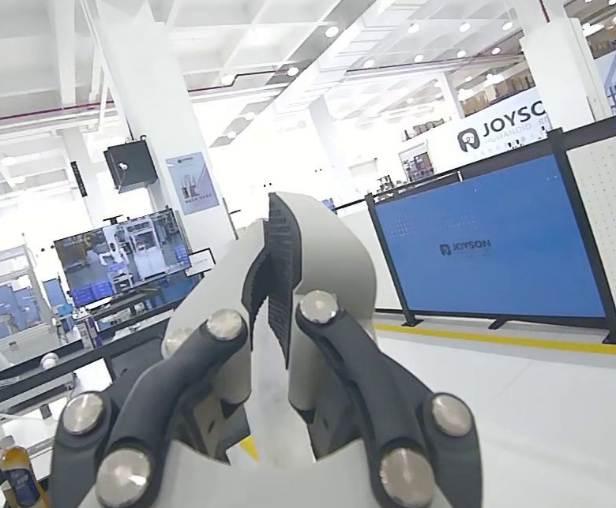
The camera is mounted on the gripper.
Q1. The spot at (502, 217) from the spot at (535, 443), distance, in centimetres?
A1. ~125.1 centimetres

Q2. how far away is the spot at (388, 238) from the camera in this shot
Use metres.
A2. Roughly 3.284 metres from the viewpoint.

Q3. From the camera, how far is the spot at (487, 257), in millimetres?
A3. Roughly 2614 millimetres.

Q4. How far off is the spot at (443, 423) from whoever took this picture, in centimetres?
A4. Looks like 7.2 centimetres.

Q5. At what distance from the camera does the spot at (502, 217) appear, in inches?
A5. The camera is 95.0 inches from the spot at (502, 217).

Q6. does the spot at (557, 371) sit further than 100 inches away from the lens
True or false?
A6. false

